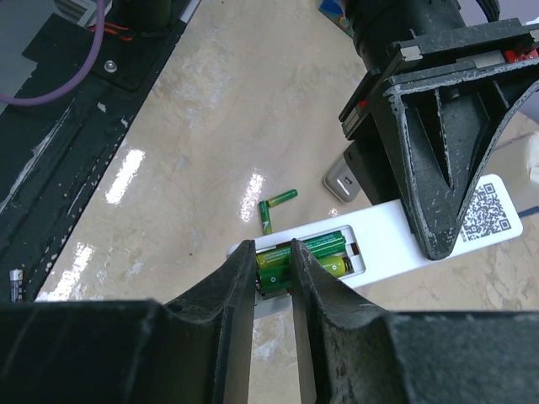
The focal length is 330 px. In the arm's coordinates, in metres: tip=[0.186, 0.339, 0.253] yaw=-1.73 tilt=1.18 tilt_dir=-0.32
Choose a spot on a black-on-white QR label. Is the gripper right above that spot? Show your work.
Black-on-white QR label: pixel (485, 219)
Where the gripper would land: (272, 247)
Offset right in the picture ~ 0.106 m
Offset up in the picture ~ 0.016 m
Picture right, in the arm's axes = (cos(yaw), sin(yaw)) = (cos(-1.73), sin(-1.73)) = (-0.159, -0.987)
Picture up, in the arm's axes = (-sin(yaw), cos(yaw)) = (0.987, -0.159)
Move = offset right * picture right + offset up * picture up = 0.106 * (-0.159, -0.987) + 0.016 * (0.987, -0.159) = (-0.001, -0.107) m
New position = tip + move = (0.186, 0.339) + (-0.001, -0.107) = (0.185, 0.232) m
Length of the move = sqrt((-0.001)**2 + (-0.107)**2) = 0.107 m
Lined up (within 0.02 m)? 0.107 >= 0.02, so no
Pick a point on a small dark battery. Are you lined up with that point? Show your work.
Small dark battery: pixel (15, 275)
Where the gripper would land: (272, 247)
Offset right in the picture ~ -0.164 m
Offset up in the picture ~ -0.003 m
Picture right, in the arm's axes = (cos(yaw), sin(yaw)) = (cos(-1.73), sin(-1.73)) = (-0.159, -0.987)
Picture up, in the arm's axes = (-sin(yaw), cos(yaw)) = (0.987, -0.159)
Move = offset right * picture right + offset up * picture up = -0.164 * (-0.159, -0.987) + (-0.003) * (0.987, -0.159) = (0.023, 0.162) m
New position = tip + move = (0.186, 0.339) + (0.023, 0.162) = (0.209, 0.501) m
Length of the move = sqrt(0.023**2 + 0.162**2) = 0.164 m
Lined up (within 0.02 m)? 0.164 >= 0.02, so no
